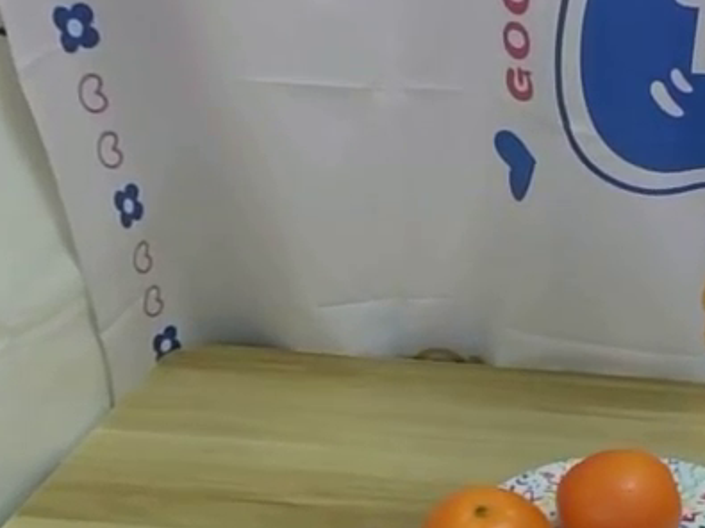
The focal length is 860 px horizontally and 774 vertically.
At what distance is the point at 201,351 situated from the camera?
2.612ft

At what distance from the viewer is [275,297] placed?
2.502 feet

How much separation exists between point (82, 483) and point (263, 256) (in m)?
0.219

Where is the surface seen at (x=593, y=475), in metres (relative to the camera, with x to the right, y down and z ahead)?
(0.135, 0.139, 0.491)

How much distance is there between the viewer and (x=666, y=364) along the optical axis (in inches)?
26.71

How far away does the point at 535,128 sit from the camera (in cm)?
59.5

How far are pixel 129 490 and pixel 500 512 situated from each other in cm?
27.8

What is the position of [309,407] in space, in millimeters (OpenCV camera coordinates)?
(-33, 123, 708)

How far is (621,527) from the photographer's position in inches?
19.24

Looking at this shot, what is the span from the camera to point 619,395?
2.223ft

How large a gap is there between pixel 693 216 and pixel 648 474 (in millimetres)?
214

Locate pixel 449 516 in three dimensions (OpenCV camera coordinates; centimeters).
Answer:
(4.8, 15.5, 47.7)

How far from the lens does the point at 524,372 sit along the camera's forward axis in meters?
0.729

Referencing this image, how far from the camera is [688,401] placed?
0.659 metres

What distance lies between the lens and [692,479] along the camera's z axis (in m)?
0.551
